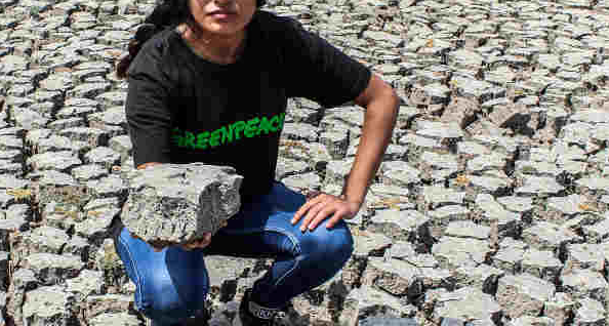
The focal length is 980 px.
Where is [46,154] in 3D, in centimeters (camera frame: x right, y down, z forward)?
(-105, -3, 393)

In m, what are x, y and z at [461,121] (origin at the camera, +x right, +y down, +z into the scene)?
(0.70, -0.19, 4.47)

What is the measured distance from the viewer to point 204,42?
8.20ft

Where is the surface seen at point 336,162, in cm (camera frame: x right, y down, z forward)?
(13, 0, 405)

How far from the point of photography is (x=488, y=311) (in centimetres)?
303

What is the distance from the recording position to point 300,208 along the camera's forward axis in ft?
8.20

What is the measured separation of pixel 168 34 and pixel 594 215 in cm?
187

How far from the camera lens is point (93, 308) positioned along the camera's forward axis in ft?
9.46

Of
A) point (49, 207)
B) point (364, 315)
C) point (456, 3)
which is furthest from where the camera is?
point (456, 3)

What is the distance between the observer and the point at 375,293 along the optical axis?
10.1 ft

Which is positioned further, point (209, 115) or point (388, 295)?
point (388, 295)

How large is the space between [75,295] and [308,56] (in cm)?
105

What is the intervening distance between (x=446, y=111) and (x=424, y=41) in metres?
1.11

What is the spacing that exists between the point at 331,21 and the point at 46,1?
186 cm

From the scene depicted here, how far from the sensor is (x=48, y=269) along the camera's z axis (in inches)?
121

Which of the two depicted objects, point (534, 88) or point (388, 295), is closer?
point (388, 295)

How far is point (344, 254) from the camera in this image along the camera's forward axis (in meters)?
2.55

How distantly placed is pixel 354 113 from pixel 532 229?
125 cm

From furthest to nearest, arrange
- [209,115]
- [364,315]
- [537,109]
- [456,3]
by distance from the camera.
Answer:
[456,3]
[537,109]
[364,315]
[209,115]

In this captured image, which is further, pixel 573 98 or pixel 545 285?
pixel 573 98

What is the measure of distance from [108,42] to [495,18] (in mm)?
2388

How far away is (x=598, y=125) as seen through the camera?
447 centimetres

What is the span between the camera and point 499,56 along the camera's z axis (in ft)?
17.5
